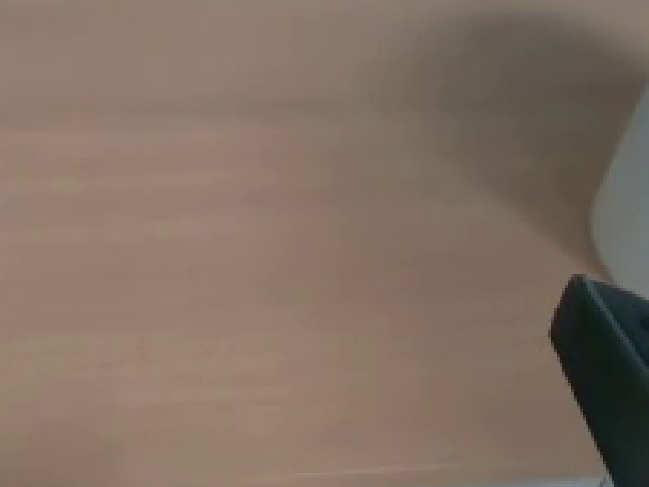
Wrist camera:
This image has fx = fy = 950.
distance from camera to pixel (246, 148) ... 52.2 centimetres
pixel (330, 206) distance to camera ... 49.2 centimetres
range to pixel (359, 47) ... 61.6 centimetres
